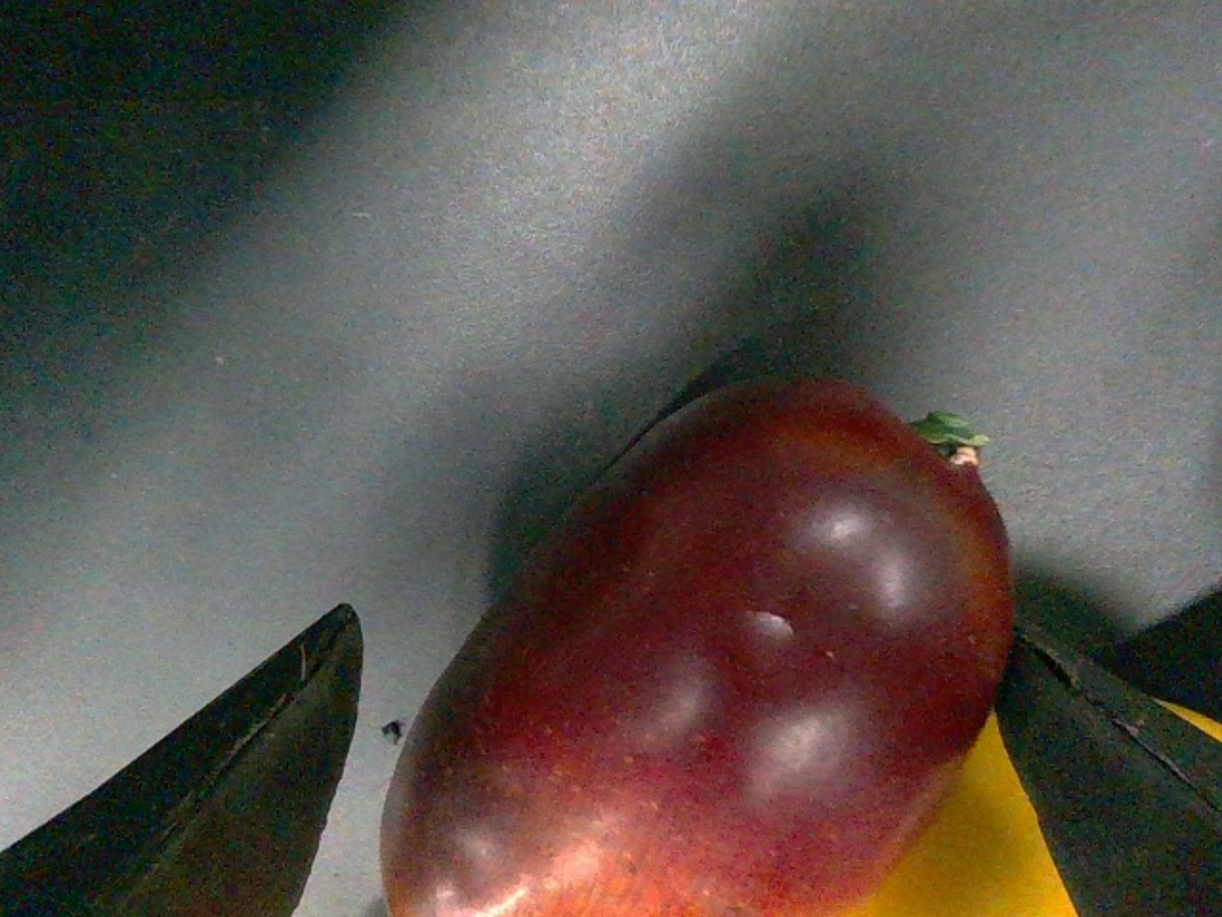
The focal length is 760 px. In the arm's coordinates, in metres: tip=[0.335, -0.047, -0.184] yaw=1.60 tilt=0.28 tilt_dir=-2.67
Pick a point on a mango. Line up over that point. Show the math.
Mango: at (726, 690)
Where the gripper would land: (671, 638)
Gap right in the image ≈ 0.007 m
Gap up in the image ≈ 0.004 m
Image right, in the arm's axes = (cos(yaw), sin(yaw)) = (cos(1.60), sin(1.60)) = (-0.029, 1.000)
Image up, in the arm's axes = (-sin(yaw), cos(yaw)) = (-1.000, -0.029)
Move = gap right × image right + gap up × image up = 0.007 × (-0.029, 1.000) + 0.004 × (-1.000, -0.029) = (-0.004, 0.007) m
Goal = tip + move = (0.335, -0.047) + (-0.004, 0.007) = (0.331, -0.040) m
Length of the move = √((-0.004)² + 0.007²) = 0.008 m
Lined up before moving (within 0.02 m)? 0.008 < 0.02, so yes
